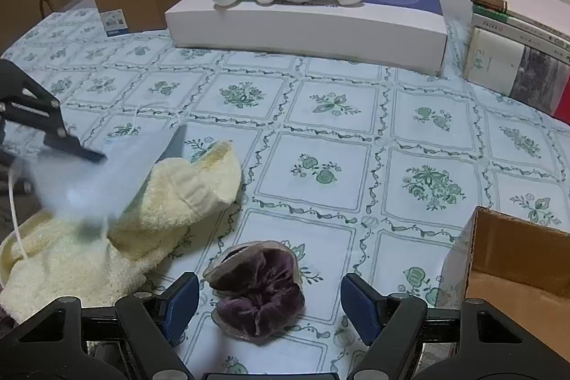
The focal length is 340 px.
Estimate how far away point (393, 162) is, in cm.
27.6
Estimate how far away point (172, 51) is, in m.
0.44
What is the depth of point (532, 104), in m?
0.31
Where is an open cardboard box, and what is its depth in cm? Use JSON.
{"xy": [546, 293], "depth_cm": 18.3}
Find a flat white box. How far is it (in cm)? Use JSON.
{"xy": [308, 27], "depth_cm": 36.3}
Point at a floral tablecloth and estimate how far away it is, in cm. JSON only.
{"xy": [363, 165], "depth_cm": 27.9}
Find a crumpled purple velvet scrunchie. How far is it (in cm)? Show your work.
Pixel: (260, 300)
Edges: (246, 243), (265, 340)
Span in the image = sqrt((265 - 246)**2 + (340 - 243)**2) = 99 px
True span ~ 5.9 cm
Depth = focal length * true span / span in the image = 340 * 5.9 / 99 = 20.3 cm
